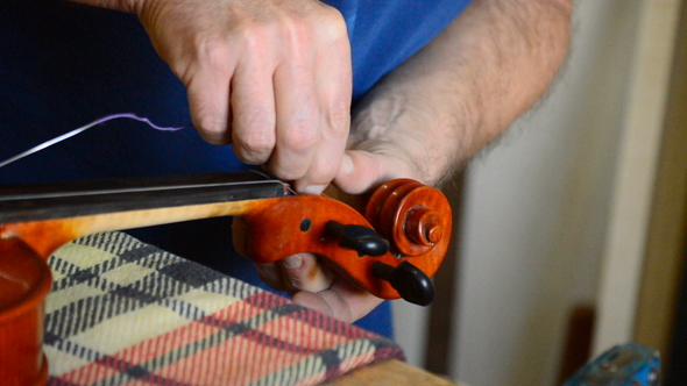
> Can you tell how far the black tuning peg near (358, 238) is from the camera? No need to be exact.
About 20 in.
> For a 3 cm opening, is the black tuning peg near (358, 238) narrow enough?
yes
